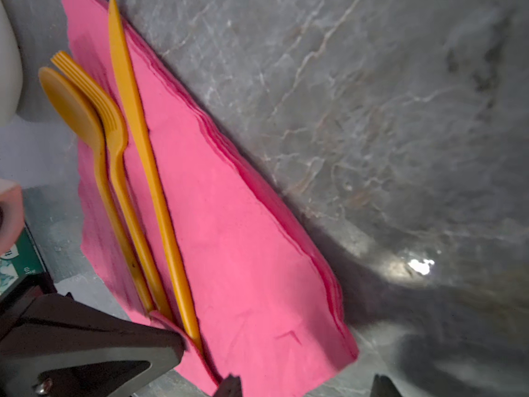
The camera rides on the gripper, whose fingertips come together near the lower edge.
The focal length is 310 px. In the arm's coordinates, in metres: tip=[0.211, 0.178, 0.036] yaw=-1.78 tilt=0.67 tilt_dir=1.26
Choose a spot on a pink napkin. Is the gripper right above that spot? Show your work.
Pink napkin: at (278, 339)
Spot straight below the gripper: (334, 355)
Gap right in the picture ≈ -0.029 m
Gap up in the picture ≈ -0.010 m, after correcting for the viewing angle (in raw pixels, the point is above the landing spot)
Picture right, in the arm's axes = (cos(yaw), sin(yaw)) = (cos(-1.78), sin(-1.78)) = (-0.208, -0.978)
Picture up, in the arm's axes = (-sin(yaw), cos(yaw)) = (0.978, -0.208)
Move = gap right × picture right + gap up × picture up = -0.029 × (-0.208, -0.978) + (-0.010) × (0.978, -0.208) = (-0.004, 0.030) m
Target = tip + move = (0.211, 0.178) + (-0.004, 0.030) = (0.207, 0.208) m
Length of the move = √((-0.004)² + 0.030²) = 0.030 m
Lined up (within 0.02 m)? 0.030 ≥ 0.02, so no
